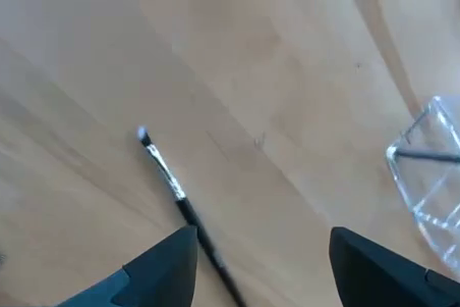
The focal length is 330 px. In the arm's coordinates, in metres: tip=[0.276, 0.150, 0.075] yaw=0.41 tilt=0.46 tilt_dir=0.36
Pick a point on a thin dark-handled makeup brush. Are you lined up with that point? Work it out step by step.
Thin dark-handled makeup brush: at (183, 204)
Going straight down, the gripper lands at: (196, 177)
Offset right in the picture ~ -0.008 m
Offset up in the picture ~ -0.014 m
Picture right, in the arm's axes = (cos(yaw), sin(yaw)) = (cos(0.41), sin(0.41)) = (0.917, 0.399)
Picture up, in the arm's axes = (-sin(yaw), cos(yaw)) = (-0.399, 0.917)
Move = offset right * picture right + offset up * picture up = -0.008 * (0.917, 0.399) + (-0.014) * (-0.399, 0.917) = (-0.002, -0.016) m
Target = tip + move = (0.276, 0.150) + (-0.002, -0.016) = (0.274, 0.134) m
Length of the move = sqrt((-0.002)**2 + (-0.016)**2) = 0.016 m
Lined up (within 0.02 m)? 0.016 < 0.02, so yes
